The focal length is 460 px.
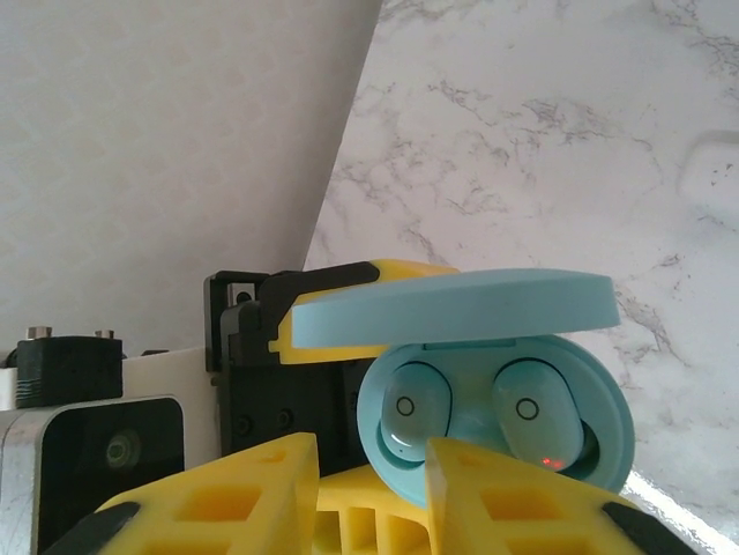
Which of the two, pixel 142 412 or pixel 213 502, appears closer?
pixel 213 502

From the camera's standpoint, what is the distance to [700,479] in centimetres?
32.0

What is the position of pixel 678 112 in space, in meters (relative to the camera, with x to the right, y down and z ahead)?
(0.236, -0.129, 0.346)

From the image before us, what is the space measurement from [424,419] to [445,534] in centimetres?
2.6

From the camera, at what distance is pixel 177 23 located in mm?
536

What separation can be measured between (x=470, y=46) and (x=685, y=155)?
26.2 centimetres

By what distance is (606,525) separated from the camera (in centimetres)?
5.8

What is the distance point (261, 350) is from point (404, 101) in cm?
51.1

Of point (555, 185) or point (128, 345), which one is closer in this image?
point (555, 185)

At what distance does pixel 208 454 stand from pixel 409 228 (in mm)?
439

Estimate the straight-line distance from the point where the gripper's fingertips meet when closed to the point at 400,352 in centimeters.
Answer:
2.3

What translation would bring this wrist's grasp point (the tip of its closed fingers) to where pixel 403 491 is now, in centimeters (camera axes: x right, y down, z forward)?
(0.7, 1.2, 1.0)

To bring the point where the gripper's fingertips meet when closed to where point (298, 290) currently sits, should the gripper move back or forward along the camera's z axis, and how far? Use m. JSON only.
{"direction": "forward", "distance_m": 0.035}

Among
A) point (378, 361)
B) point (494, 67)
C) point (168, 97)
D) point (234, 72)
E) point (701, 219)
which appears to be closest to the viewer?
point (378, 361)

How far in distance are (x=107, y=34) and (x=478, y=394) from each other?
0.590 meters

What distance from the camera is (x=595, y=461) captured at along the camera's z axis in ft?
0.279

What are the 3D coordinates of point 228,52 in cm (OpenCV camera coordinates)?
(-18.3, -29.4, 58.4)

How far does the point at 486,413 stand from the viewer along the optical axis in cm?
9.3

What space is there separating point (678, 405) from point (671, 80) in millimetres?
248

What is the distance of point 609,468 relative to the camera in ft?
0.272

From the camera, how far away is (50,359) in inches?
4.07

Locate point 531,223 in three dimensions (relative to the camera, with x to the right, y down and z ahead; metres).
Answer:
(0.154, -0.054, 0.432)

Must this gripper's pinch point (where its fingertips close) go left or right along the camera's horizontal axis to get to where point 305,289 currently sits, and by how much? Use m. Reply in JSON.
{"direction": "left", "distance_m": 0.018}

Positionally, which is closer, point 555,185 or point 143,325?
point 555,185

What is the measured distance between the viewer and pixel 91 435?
0.097 meters

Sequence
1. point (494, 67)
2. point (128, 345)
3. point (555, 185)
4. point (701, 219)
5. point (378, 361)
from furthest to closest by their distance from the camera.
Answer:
1. point (128, 345)
2. point (494, 67)
3. point (555, 185)
4. point (701, 219)
5. point (378, 361)

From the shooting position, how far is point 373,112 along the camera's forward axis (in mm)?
618
